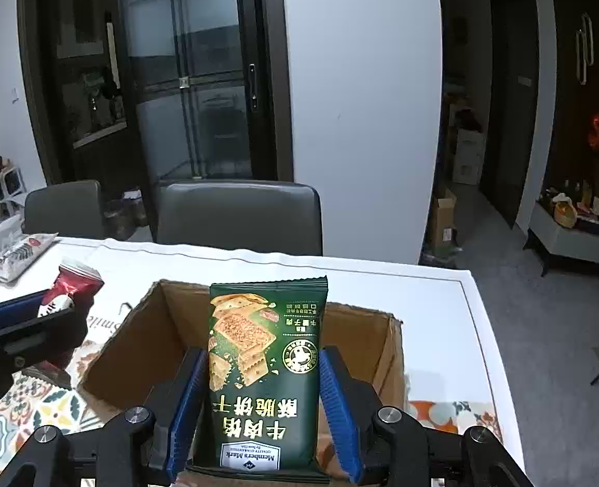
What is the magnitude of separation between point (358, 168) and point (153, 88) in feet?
3.427

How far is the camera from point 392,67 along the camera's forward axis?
1.059 metres

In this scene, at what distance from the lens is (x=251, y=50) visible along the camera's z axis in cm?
117.4

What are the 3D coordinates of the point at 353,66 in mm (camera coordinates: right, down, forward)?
(221, -678, 1083)

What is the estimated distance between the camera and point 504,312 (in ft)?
4.838

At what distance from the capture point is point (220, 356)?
11.3 cm

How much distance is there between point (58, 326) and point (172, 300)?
20.6 cm

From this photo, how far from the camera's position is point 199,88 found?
1.309 meters

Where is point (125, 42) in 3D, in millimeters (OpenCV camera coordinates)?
(-822, -1035, 1192)

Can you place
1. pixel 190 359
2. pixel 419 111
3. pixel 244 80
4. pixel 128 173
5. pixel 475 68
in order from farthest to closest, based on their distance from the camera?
1. pixel 475 68
2. pixel 128 173
3. pixel 244 80
4. pixel 419 111
5. pixel 190 359

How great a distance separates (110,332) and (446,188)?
143.8 cm

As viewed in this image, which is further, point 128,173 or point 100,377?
point 128,173

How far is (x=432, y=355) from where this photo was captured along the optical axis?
403 millimetres

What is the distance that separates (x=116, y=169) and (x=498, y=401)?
2653 mm

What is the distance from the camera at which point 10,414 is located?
26.5 centimetres

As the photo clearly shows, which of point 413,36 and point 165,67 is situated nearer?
point 413,36

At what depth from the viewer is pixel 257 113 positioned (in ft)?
4.332

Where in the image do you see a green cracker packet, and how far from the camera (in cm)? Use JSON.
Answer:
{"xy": [266, 373], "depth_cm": 11.0}
